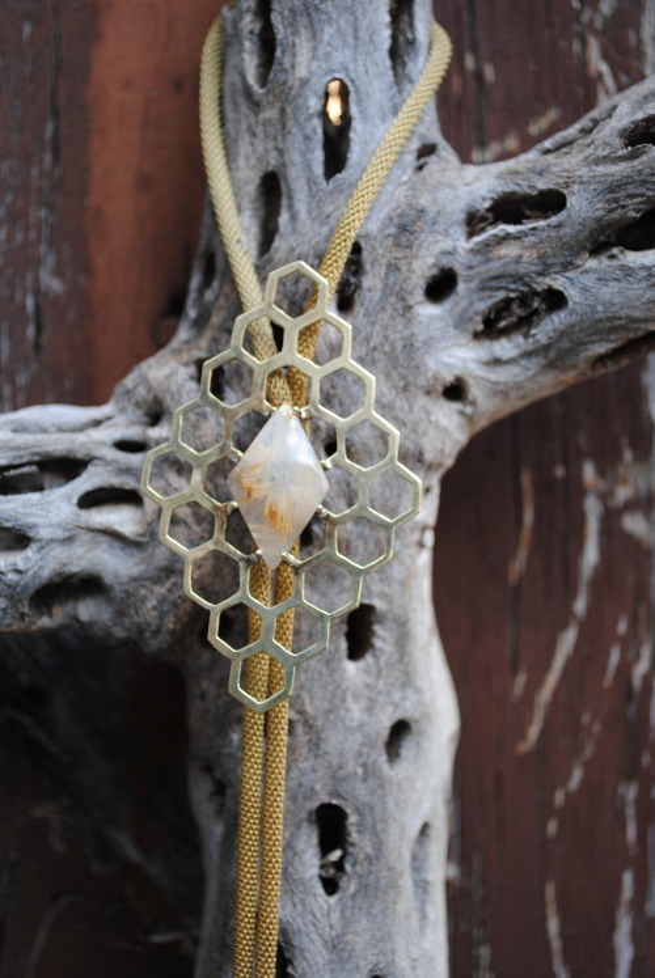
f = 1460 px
what depth is the gold braided cord at (387, 159) at
Answer in cm.
=> 28.7
Tell me how far it is between the metal pendant frame at (322, 513) and the honeycomb hexagon cell at (253, 699). Answer in cm.
=> 3.7
Camera distance of the metal pendant frame, in cm?
=> 27.2
